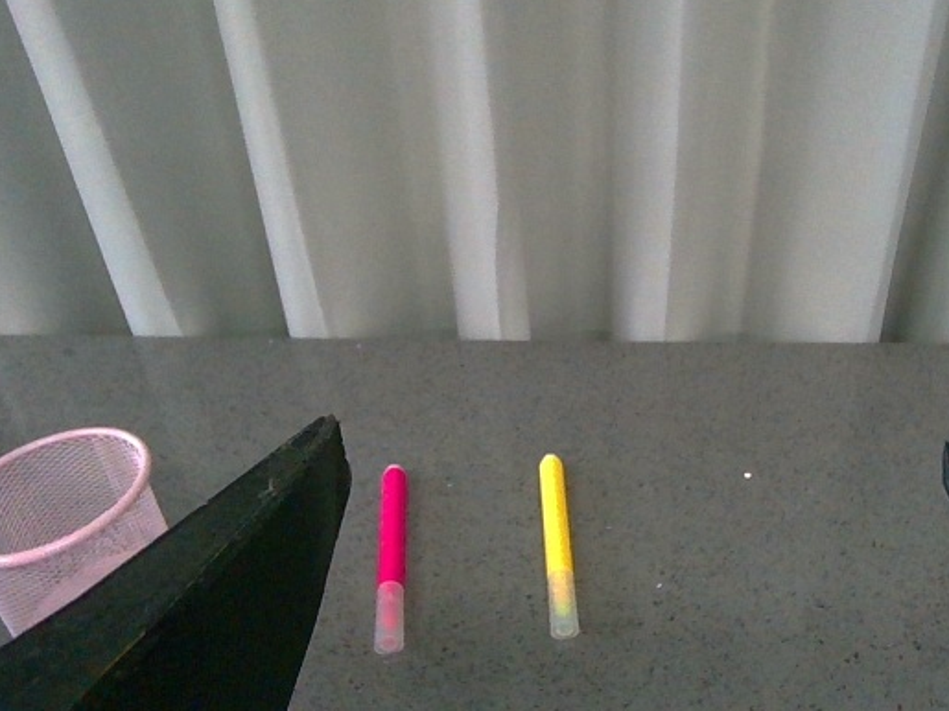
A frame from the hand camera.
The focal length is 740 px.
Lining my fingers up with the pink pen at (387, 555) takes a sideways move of 12 centimetres to the left.
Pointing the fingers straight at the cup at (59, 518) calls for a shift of 29 centimetres to the left and 24 centimetres down.
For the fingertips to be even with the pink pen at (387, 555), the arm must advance 21 centimetres.
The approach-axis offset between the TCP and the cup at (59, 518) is 20 centimetres.
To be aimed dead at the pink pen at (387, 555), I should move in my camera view down.
